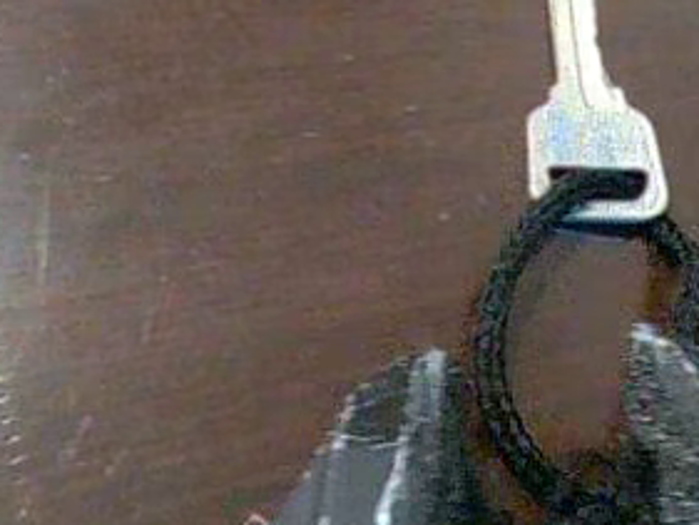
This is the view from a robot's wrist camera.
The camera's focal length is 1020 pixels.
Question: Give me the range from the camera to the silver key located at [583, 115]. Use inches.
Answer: Maybe 5.4 in.

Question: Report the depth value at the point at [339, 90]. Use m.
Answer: The depth is 0.137 m.

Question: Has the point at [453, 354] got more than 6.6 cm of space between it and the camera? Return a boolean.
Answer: True

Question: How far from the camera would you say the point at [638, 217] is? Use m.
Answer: I'd estimate 0.130 m.

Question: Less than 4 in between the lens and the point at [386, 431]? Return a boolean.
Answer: True

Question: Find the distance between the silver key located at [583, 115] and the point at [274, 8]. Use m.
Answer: ~0.045 m

